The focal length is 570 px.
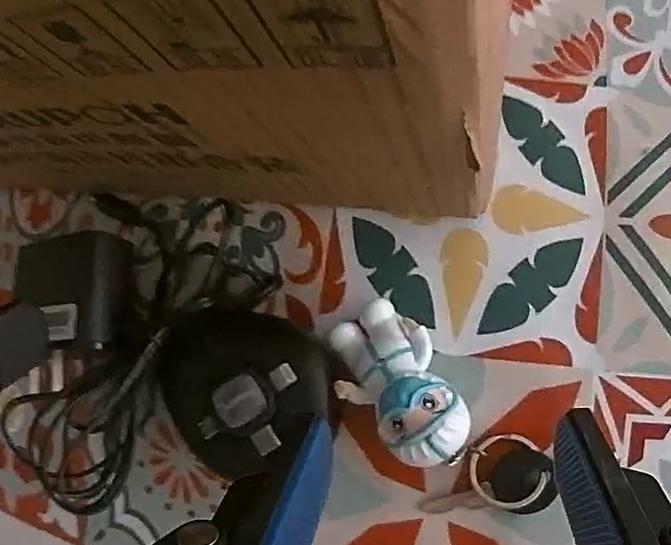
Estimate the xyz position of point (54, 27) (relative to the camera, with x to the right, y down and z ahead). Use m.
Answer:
(-0.048, -0.040, 0.081)

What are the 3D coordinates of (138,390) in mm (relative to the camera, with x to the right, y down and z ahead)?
(-66, 38, 178)

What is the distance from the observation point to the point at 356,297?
7.41 inches

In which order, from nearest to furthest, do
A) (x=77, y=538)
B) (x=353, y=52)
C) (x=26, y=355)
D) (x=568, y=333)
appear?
(x=353, y=52) < (x=26, y=355) < (x=568, y=333) < (x=77, y=538)

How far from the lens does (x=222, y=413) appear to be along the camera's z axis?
6.52 inches

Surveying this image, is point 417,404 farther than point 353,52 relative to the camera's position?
Yes

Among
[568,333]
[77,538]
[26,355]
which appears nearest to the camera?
[26,355]

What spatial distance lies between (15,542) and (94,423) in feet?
0.270

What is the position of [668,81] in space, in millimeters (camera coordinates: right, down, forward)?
(118, -71, 174)

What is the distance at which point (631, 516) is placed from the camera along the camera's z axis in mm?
72

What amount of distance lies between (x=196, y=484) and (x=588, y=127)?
0.613 ft

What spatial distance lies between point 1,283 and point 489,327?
0.693 feet

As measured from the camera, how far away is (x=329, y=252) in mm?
193

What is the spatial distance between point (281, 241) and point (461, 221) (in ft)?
0.203

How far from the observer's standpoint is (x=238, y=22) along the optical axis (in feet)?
0.251

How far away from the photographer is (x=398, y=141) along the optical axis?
0.117m

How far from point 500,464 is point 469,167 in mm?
93

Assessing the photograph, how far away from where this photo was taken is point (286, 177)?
0.157 meters

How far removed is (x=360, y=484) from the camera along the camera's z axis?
0.178m

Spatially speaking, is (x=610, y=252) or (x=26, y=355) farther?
(x=610, y=252)

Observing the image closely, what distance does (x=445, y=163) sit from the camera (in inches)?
5.02

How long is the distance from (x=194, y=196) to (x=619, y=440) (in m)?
0.168
